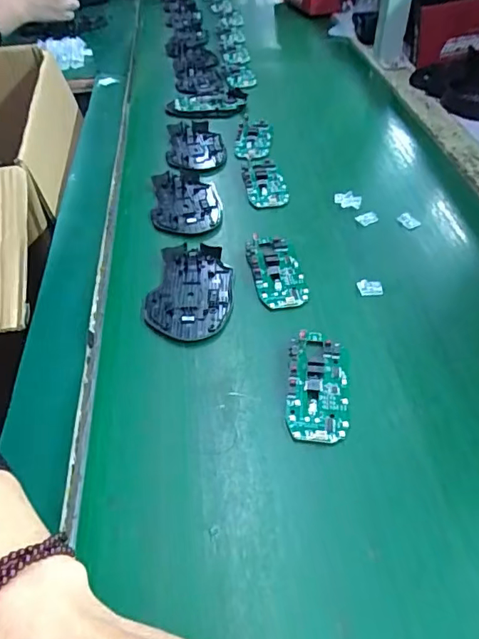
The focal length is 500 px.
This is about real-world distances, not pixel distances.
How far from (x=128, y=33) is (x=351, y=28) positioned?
36.1cm

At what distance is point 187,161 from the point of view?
1.909 feet

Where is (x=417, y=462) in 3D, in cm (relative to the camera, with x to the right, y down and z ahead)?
(11.8, 9.5, 33.2)

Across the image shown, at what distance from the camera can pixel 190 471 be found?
331 millimetres

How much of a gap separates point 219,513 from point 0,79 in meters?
0.540

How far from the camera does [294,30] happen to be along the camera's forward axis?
90.5cm

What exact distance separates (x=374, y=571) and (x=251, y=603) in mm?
73

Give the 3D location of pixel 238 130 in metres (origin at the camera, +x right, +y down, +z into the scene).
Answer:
(-0.001, -0.235, 0.619)

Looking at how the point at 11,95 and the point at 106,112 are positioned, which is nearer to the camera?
the point at 11,95

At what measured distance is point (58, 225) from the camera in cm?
50.0

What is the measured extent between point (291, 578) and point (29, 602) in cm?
14.0

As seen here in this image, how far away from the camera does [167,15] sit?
0.798 meters

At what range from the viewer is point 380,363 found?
39.3 centimetres

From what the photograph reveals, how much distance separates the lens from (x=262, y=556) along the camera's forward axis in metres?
0.293

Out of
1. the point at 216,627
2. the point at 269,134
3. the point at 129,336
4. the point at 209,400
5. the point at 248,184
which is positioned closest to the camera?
the point at 216,627

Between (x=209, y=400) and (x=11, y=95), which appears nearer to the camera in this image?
(x=209, y=400)

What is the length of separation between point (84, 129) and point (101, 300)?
32.2 centimetres

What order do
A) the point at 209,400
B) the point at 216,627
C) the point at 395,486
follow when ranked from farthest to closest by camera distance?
the point at 209,400 > the point at 395,486 > the point at 216,627

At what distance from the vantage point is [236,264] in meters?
0.468

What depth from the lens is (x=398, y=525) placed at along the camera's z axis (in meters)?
0.305

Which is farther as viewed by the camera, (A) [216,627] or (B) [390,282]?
(B) [390,282]

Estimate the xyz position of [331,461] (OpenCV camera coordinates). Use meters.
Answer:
(0.062, 0.095, 0.335)

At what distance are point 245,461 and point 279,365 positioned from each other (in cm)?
8.2
